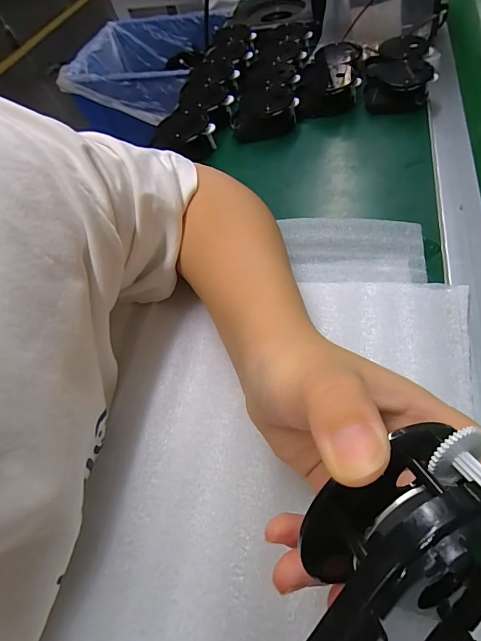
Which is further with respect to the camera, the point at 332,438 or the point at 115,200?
the point at 115,200

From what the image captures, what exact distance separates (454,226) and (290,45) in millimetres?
381

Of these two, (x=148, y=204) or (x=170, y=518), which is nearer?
(x=170, y=518)

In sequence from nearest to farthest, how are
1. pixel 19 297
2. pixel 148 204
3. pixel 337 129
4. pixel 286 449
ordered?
pixel 286 449, pixel 19 297, pixel 148 204, pixel 337 129

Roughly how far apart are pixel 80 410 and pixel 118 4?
6.797 ft

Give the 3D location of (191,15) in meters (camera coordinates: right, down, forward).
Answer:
(-0.130, -0.944, 1.203)

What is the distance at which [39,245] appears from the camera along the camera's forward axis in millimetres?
211

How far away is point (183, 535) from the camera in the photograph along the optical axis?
230 millimetres

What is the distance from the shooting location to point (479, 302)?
26.6 cm

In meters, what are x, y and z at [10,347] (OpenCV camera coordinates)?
(-0.104, 0.013, 0.203)

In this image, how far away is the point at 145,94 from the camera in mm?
1074

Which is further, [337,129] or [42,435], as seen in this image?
[337,129]

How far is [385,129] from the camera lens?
42.9cm

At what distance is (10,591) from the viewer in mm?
205

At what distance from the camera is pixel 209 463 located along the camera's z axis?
0.820 feet

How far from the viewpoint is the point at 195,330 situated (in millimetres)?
312

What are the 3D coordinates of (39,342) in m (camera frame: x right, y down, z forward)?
(-0.094, 0.011, 0.206)

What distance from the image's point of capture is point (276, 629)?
0.191 m

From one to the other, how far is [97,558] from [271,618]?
0.106m

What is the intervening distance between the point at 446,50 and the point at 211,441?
0.606 meters

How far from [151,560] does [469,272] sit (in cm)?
30.6

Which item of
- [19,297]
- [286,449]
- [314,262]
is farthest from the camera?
[314,262]

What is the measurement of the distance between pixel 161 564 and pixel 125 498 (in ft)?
0.152
